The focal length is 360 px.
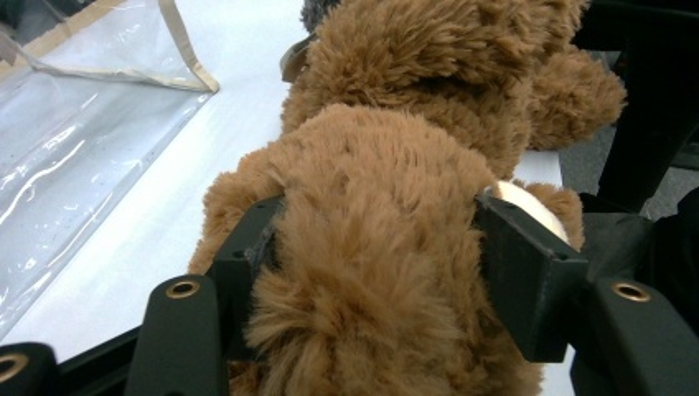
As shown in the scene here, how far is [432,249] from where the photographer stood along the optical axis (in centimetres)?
8.3

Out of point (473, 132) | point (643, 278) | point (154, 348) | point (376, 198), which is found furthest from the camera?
point (643, 278)

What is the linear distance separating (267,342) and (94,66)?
1.299ft

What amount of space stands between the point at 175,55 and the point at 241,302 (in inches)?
14.24

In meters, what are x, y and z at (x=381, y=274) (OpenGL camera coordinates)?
(0.007, -0.016, -0.077)

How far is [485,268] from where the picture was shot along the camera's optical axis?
0.288 ft

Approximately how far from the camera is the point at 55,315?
0.197 metres

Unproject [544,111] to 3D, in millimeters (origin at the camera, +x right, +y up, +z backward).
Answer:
(127, 57, -232)

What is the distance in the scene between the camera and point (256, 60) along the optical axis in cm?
35.1

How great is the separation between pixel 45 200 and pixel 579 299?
12.44 inches

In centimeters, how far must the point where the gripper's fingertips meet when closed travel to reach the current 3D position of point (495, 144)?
8.4

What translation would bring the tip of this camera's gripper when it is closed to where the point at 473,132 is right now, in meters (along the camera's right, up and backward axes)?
(0.047, 0.037, -0.049)

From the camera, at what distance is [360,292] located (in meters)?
0.074

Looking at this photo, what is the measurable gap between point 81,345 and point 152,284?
0.043 metres

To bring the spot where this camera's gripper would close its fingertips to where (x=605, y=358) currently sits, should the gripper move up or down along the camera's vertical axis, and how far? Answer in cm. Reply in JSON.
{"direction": "down", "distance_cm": 1.8}

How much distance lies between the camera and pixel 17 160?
27.6cm

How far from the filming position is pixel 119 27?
1.311ft

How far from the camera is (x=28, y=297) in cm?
20.4

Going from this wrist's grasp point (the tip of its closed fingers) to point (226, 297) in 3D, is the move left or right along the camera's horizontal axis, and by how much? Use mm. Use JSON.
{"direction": "left", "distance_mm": 34}

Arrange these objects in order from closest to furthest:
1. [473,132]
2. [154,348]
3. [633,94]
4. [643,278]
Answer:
[154,348] < [473,132] < [643,278] < [633,94]

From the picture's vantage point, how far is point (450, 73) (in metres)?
0.155

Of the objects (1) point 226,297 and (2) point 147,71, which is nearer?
(1) point 226,297

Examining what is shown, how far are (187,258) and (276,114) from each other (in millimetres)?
138

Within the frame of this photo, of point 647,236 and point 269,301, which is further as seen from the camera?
point 647,236

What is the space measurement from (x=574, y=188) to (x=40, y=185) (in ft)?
3.938

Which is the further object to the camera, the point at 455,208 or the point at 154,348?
the point at 455,208

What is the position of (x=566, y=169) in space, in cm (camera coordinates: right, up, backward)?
(67.4, 9.1, -110.7)
